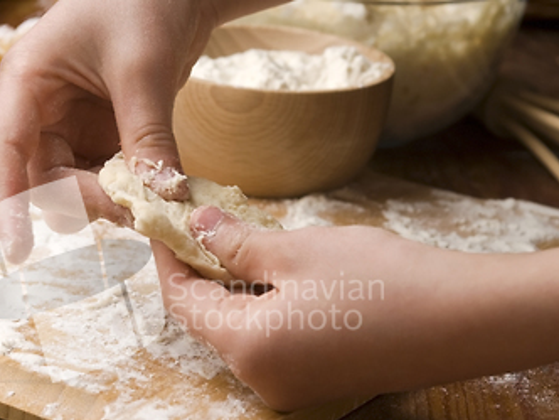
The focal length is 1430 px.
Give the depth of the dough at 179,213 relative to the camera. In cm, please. 60.5 centimeters
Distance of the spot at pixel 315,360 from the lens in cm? 54.1 centimeters
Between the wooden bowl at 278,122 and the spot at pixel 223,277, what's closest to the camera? the spot at pixel 223,277
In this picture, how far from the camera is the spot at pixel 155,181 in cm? 60.6 centimeters
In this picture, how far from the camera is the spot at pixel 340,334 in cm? 53.7 centimeters
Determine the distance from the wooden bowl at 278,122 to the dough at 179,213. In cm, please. 15.1 centimeters
